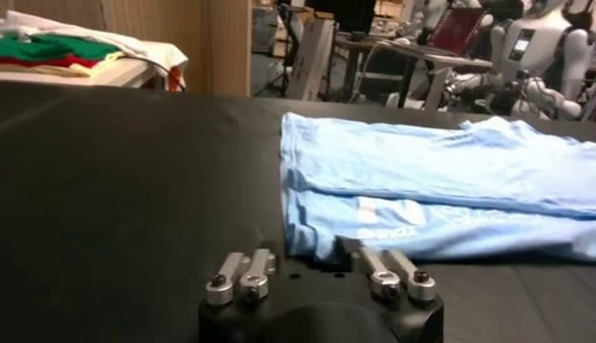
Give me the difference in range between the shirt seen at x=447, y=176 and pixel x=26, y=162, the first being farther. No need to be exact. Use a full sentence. With pixel x=26, y=162 set to zero depth, the shirt seen at x=447, y=176 sits at 6 cm.
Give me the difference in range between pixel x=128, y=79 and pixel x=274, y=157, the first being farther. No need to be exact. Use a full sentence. With pixel x=274, y=157 set to zero depth, pixel x=128, y=79 sits at 29 cm.
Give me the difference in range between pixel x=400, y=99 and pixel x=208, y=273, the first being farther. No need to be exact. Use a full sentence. With pixel x=208, y=273 set to zero depth, pixel x=400, y=99 sits at 222 cm.
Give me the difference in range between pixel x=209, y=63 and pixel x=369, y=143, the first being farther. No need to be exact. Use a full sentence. With pixel x=369, y=143 set to zero depth, pixel x=209, y=63 sits at 136 cm.
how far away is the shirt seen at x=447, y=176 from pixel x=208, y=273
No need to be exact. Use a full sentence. Taking depth into account, pixel x=208, y=273 and the shirt seen at x=447, y=176 are 29 cm apart.
